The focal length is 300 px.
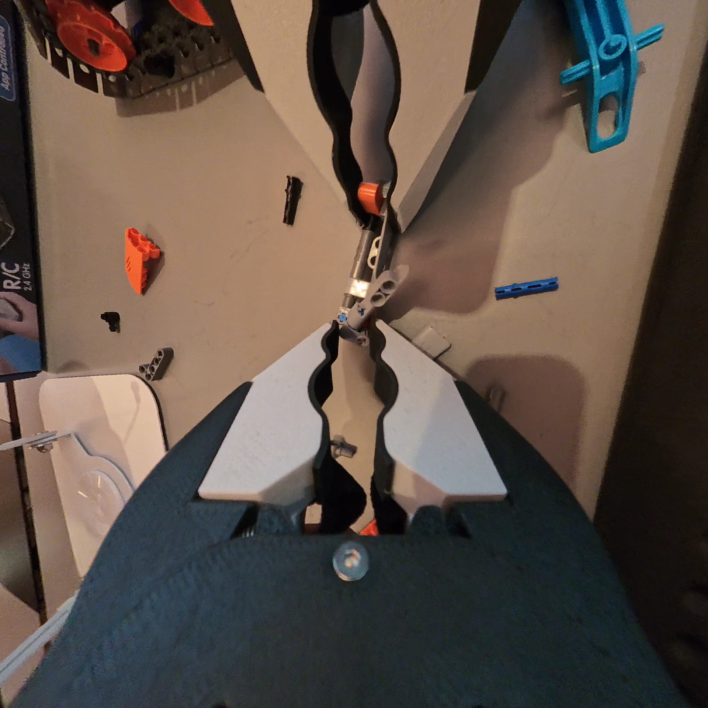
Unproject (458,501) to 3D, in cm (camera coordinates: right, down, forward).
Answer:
(2.2, 3.1, 6.2)

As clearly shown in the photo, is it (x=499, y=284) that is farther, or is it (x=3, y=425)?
(x=3, y=425)

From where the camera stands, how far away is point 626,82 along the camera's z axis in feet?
0.337

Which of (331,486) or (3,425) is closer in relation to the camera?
(331,486)

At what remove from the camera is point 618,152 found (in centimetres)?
11.4

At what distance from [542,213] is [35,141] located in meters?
0.373

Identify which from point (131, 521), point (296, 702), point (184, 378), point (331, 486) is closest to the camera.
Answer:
point (296, 702)

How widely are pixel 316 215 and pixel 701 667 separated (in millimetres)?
247

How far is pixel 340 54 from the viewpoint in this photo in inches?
4.23

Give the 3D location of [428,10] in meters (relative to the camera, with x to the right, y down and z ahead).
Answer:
(0.018, -0.081, 0.070)

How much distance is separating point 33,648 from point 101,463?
124 millimetres

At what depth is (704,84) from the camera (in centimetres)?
10.1

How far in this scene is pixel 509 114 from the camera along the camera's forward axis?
0.410 feet

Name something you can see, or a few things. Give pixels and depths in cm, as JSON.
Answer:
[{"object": "light grey two-hole connector", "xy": [388, 288], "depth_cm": 12.8}, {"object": "black pin", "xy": [292, 198], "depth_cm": 16.3}, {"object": "orange wedge", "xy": [139, 260], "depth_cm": 19.8}, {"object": "blue pin", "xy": [527, 287], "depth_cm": 12.7}, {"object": "white tray", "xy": [103, 441], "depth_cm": 26.0}, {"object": "slim grey rod assembly", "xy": [363, 264], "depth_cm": 14.6}]

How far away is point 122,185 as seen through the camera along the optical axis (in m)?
0.213

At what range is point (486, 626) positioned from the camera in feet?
0.138

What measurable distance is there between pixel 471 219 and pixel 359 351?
0.084 metres

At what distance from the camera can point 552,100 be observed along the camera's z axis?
11.9cm
